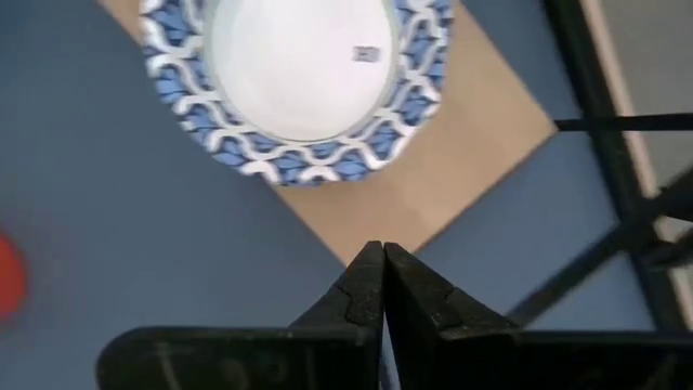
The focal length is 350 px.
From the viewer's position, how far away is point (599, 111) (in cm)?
31.3

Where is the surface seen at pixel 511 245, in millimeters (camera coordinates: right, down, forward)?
(164, 49, 354)

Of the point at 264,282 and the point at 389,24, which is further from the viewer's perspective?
the point at 264,282

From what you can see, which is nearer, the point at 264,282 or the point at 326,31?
the point at 326,31

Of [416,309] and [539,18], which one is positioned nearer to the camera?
[416,309]

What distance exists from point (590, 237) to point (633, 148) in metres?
0.10

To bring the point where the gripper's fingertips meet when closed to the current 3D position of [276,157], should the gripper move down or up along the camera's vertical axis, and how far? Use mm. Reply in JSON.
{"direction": "up", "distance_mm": 44}

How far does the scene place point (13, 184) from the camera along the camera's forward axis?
319 millimetres

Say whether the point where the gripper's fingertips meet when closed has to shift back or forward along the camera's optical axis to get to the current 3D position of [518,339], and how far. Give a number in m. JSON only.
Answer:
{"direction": "back", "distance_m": 0.074}

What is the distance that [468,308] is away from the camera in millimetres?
65

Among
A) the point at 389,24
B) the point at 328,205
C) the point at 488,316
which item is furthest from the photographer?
the point at 328,205

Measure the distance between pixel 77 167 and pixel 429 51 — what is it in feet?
1.06

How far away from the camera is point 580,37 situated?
1.005ft

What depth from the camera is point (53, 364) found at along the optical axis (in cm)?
35.1

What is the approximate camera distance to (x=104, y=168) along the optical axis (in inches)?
12.65

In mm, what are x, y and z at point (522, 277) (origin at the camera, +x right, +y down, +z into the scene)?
(179, 84, 362)

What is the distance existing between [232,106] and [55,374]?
344 mm

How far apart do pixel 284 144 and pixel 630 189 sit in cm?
33.7

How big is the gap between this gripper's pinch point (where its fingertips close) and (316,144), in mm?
142

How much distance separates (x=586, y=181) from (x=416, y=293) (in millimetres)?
355

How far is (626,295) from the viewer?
37.0 cm

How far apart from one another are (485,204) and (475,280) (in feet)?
0.26

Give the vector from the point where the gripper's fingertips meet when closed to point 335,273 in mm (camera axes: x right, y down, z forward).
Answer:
(-25, 58, 242)

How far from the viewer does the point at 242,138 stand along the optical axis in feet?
0.76

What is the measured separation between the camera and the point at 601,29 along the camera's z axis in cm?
30.9

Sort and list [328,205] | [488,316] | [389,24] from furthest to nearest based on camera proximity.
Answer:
1. [328,205]
2. [389,24]
3. [488,316]

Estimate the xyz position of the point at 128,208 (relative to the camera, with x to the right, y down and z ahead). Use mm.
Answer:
(-209, 11, 328)
